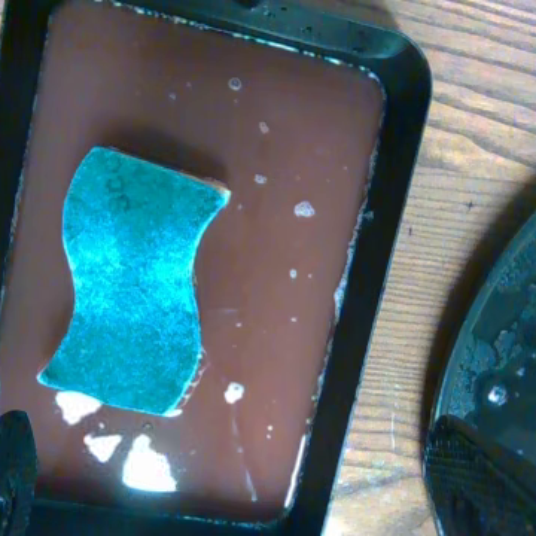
horizontal and vertical gripper correction for the sponge near column 140, row 210: 0.040 m left / 0.001 m up
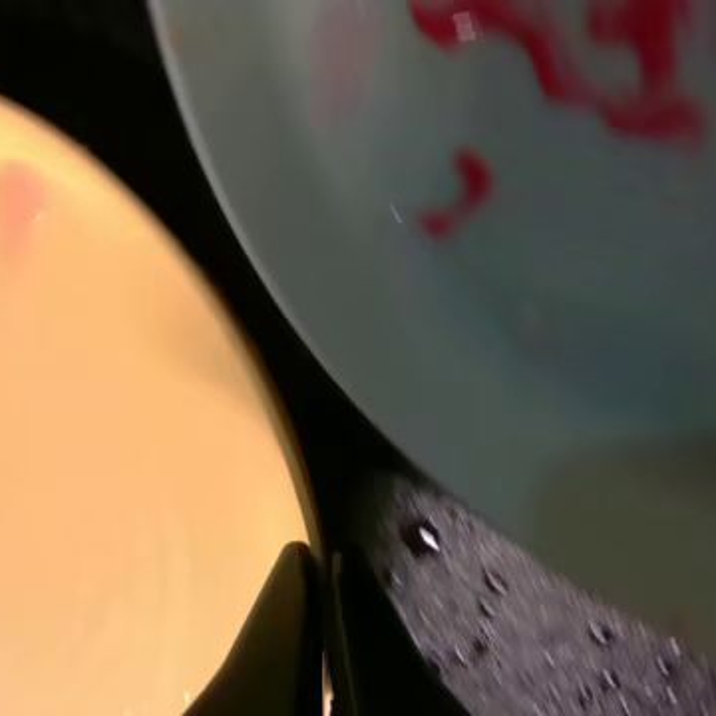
horizontal and vertical gripper correction for the white plate near column 675, row 305: 0.049 m right / 0.042 m up
